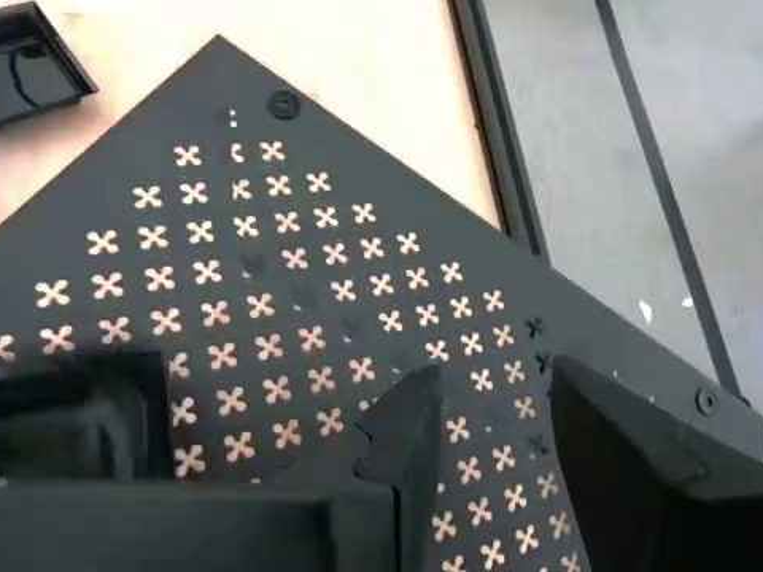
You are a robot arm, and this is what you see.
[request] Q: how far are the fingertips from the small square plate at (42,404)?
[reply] 9.6 cm
